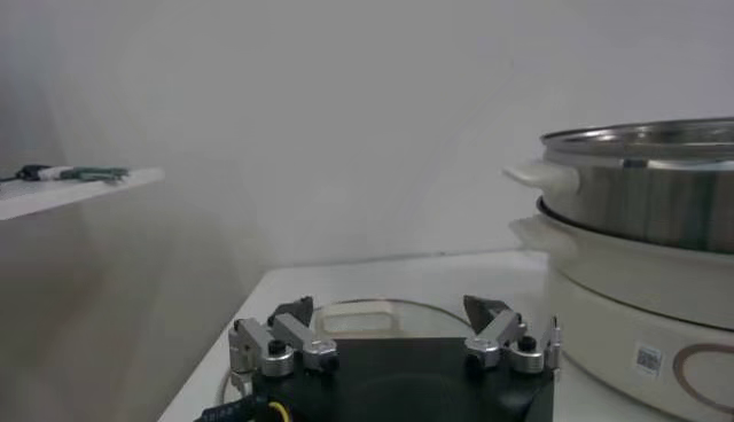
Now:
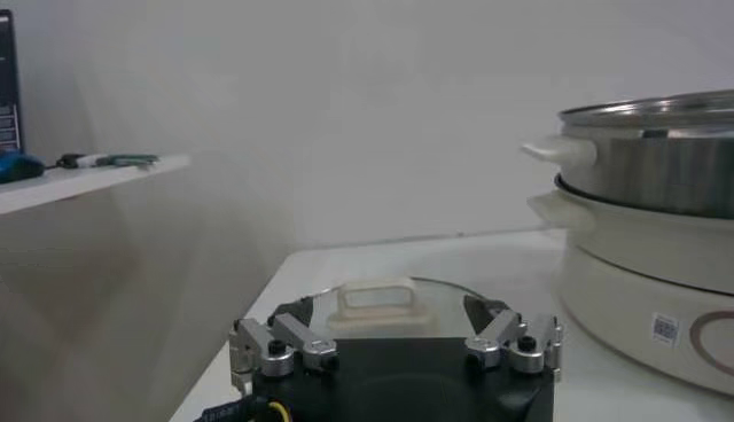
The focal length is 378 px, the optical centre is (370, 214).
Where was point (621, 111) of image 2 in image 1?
[601, 136]
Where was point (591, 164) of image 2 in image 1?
[573, 191]
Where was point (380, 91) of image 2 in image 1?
[362, 107]
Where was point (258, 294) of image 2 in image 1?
[233, 313]
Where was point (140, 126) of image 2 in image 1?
[111, 137]
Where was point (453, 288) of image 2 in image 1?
[434, 311]
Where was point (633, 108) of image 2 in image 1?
[613, 133]
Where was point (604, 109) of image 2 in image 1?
[586, 133]
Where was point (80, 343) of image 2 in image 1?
[37, 366]
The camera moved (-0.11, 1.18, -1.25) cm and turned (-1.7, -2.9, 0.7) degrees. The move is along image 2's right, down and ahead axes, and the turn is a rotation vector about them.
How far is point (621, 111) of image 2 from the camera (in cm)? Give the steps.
In image 1: (601, 136)
Lens distortion: small
Without the rotation = (601, 136) rotated by (1.7, 2.9, -0.7) degrees = (629, 118)
Disparity in x = 629 - 621 = 8 px, too small to triangulate
Depth by eye ≈ 45.4 cm
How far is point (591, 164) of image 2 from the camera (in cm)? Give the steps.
In image 1: (573, 191)
Lens distortion: small
Without the rotation = (573, 191) rotated by (1.7, 2.9, -0.7) degrees = (599, 176)
Disparity in y = 176 - 164 = 12 px
Pixels from centre = 176 - 214 = -38 px
Depth = (focal length * move down - pixels from centre * move ahead) / disparity = (378 * 1.18 - (-38) * (-1.25)) / 12 = (446.04 - 47.5) / 12 = 398.54 / 12 = 33.2 cm
